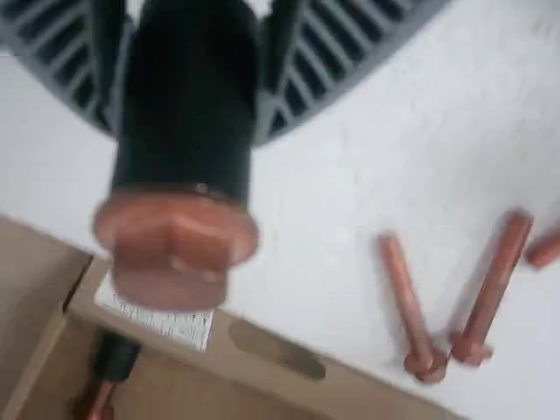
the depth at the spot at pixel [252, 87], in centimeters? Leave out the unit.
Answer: 11.5
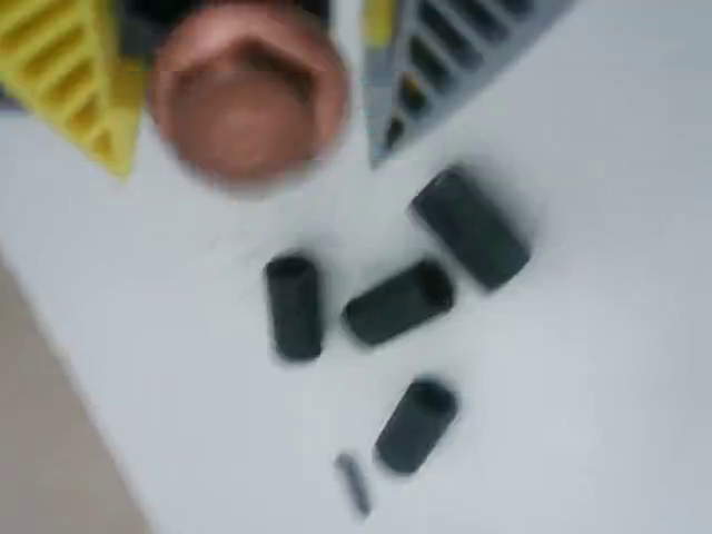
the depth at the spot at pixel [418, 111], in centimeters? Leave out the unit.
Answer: 9.3
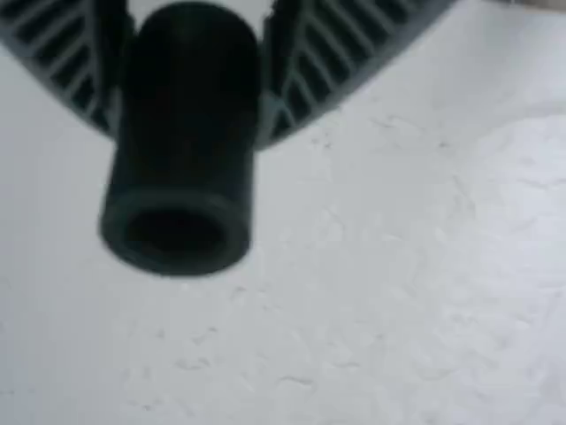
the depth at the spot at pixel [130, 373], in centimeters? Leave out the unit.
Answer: 28.1
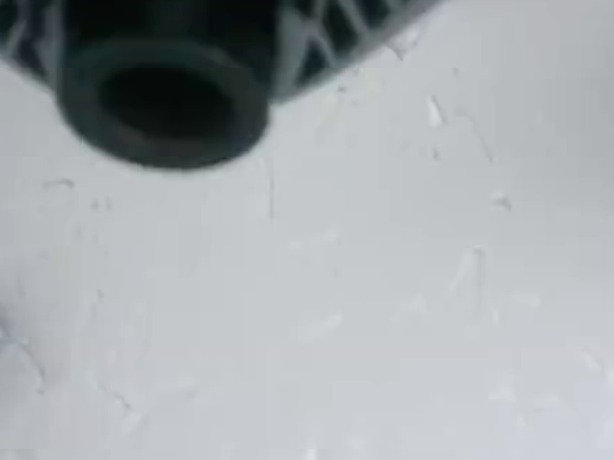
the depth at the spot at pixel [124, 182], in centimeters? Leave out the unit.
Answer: 24.8
